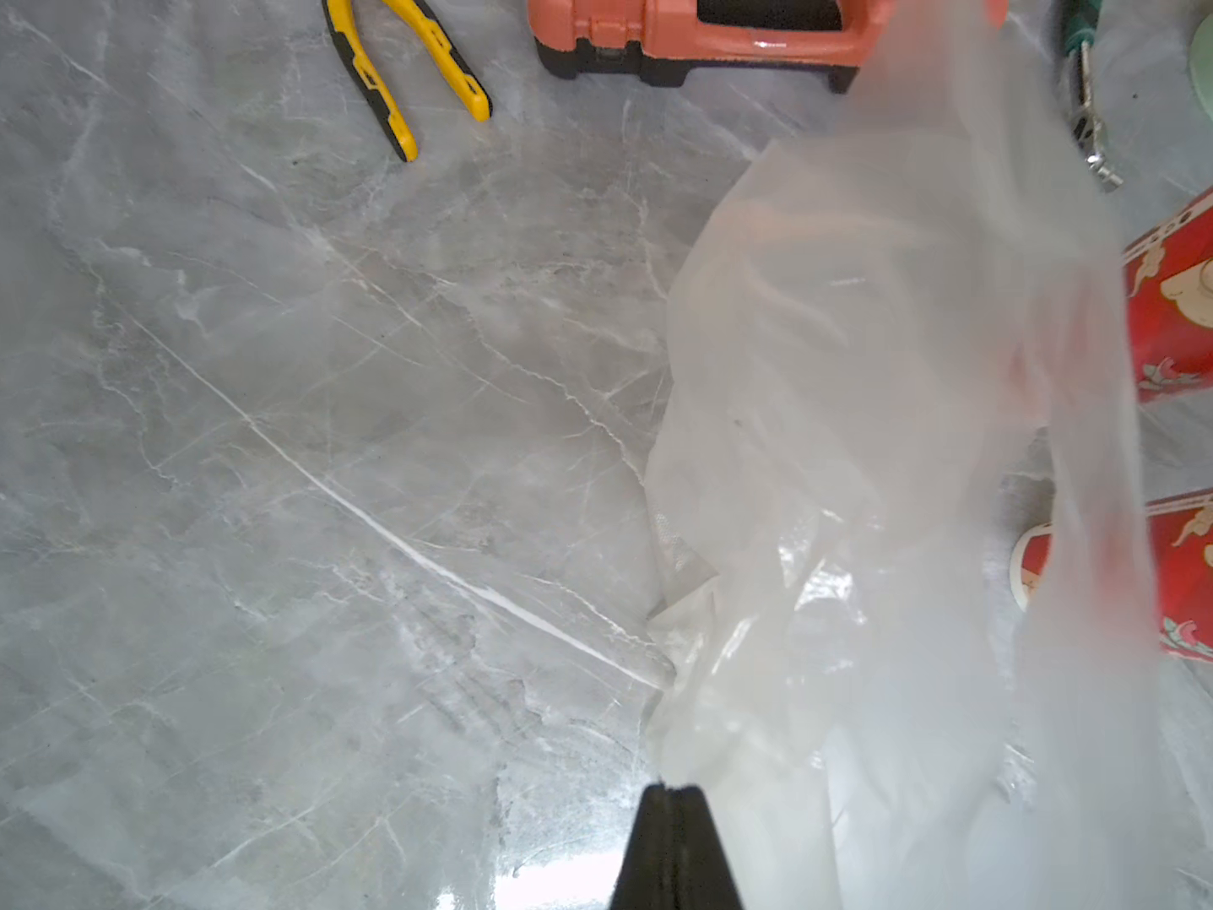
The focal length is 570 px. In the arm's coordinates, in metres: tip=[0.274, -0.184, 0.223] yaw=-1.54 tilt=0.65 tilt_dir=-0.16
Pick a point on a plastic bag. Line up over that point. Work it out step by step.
Plastic bag: pixel (906, 891)
Going straight down, the gripper lands at: (613, 672)
Error right in the picture: about 0.160 m
Error up in the picture: about -0.111 m
Picture right, in the arm's axes = (cos(yaw), sin(yaw)) = (cos(-1.54), sin(-1.54)) = (0.031, -1.000)
Picture up, in the arm's axes = (-sin(yaw), cos(yaw)) = (1.000, 0.031)
Move = error right * picture right + error up * picture up = 0.160 * (0.031, -1.000) + (-0.111) * (1.000, 0.031) = (-0.106, -0.163) m
Goal = tip + move = (0.274, -0.184) + (-0.106, -0.163) = (0.168, -0.347) m
Distance to move = sqrt((-0.106)^2 + (-0.163)^2) = 0.194 m
Lined up before the move (within 0.02 m)? 0.194 >= 0.02, so no
